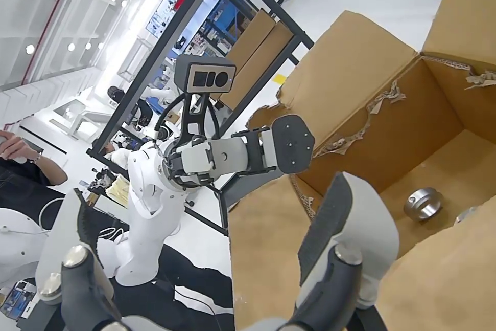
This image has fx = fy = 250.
I'm curious how wide the collar is.
0.051 metres
How far does the collar lie from the point of view of this shot?
0.331 metres
